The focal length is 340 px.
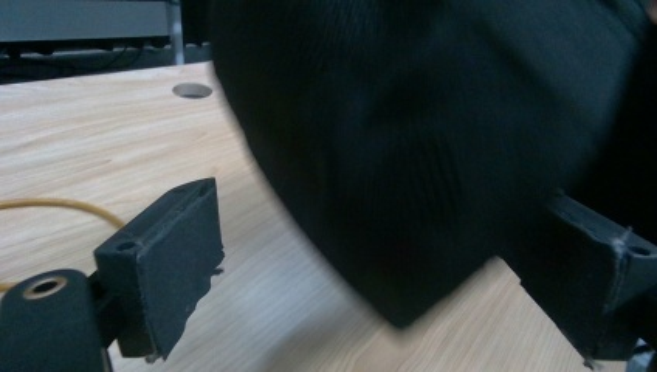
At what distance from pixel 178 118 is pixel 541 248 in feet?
1.292

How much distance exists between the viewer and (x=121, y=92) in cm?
41.2

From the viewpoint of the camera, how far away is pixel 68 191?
27.1 cm

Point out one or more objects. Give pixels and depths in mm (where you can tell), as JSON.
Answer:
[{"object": "blurred black cap", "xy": [419, 140]}, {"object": "table", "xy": [191, 90], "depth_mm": 450}]

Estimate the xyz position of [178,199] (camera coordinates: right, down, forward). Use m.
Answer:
(-0.037, 0.003, 0.083)

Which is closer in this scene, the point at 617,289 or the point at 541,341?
the point at 617,289

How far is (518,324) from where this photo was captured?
25.3 cm

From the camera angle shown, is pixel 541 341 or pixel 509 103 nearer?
pixel 509 103

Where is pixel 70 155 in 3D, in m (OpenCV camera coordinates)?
(-0.237, -0.028, 0.306)

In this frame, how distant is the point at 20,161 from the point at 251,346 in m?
0.262

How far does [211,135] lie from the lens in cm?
37.5

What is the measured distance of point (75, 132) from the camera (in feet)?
1.095

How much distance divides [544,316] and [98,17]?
1.785m

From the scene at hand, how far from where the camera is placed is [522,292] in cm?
28.0

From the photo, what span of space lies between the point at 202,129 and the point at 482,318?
1.092 ft

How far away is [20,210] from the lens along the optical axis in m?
0.248

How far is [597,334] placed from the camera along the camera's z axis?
6.6cm

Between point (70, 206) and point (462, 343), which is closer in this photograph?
point (462, 343)
